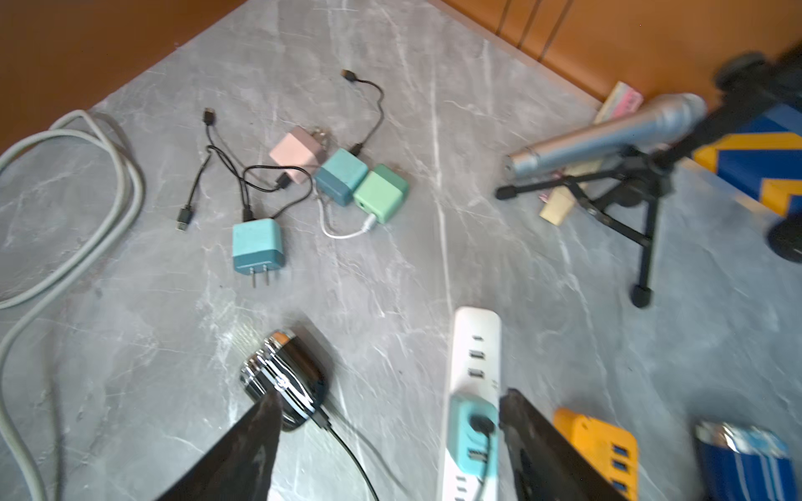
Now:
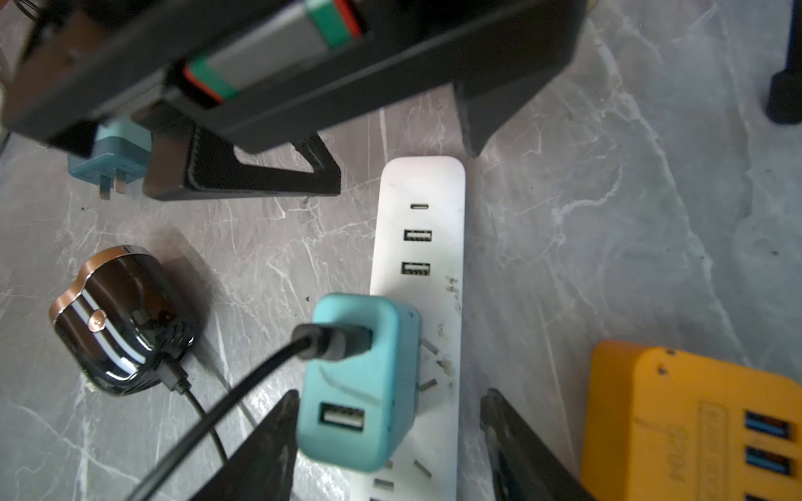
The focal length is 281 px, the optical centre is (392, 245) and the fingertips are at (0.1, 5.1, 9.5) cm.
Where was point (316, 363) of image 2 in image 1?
[464, 431]
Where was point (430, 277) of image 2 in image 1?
[483, 379]
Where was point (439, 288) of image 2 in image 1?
[488, 385]
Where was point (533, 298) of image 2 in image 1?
[526, 382]
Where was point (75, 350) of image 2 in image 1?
[259, 399]
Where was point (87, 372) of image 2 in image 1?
[271, 416]
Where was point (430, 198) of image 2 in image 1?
[483, 334]
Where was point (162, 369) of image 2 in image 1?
[317, 415]
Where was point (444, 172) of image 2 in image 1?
[489, 320]
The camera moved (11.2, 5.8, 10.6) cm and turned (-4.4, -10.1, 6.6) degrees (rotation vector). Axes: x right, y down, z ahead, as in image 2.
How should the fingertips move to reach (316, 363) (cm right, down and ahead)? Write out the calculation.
In image 1: (464, 431)
Lens distortion: small
Without the rotation = (464, 431) rotated by (4.4, 10.1, -6.6) degrees = (536, 400)
Shift in x = 536 - 316 = 220 px
Pixels from centre = 536 - 392 = 144 px
Depth = (focal length · move right - pixels from centre · move ahead) / shift = (281 · 11.2 - 144 · 10.6) / 220 = (3147.2 - 1526.4) / 220 = 1620.8 / 220 = 7.4 cm
Right of the camera ≈ -2.0 cm
Down from the camera ≈ 2.9 cm
Offset = (right, down, depth) - fingertips = (-2.0, 2.9, 7.4) - (0.1, 5.1, 9.5) = (-2.1, -2.2, -2.1) cm
If I closed now, would that point be between the fingertips? no
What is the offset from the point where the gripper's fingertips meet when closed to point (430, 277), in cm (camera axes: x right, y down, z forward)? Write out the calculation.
In image 1: (483, 379)
Lens distortion: small
Without the rotation = (483, 379) rotated by (4.4, 10.1, -6.6) degrees = (552, 348)
Shift in x = 552 - 430 = 122 px
Pixels from centre = 552 - 392 = 160 px
Depth = (focal length · move right - pixels from centre · move ahead) / shift = (281 · 11.2 - 160 · 10.6) / 122 = (3147.2 - 1696) / 122 = 1451.2 / 122 = 11.9 cm
Right of the camera = (x - centre x) · depth / focal length = (430 - 392) · 11.9 / 281 = 1.6 cm
Down from the camera = (y - centre y) · depth / focal length = (277 - 245) · 11.9 / 281 = 1.4 cm
Offset = (right, down, depth) - fingertips = (1.6, 1.4, 11.9) - (0.1, 5.1, 9.5) = (1.5, -3.7, 2.4) cm
If I closed now, would that point be between the fingertips? no
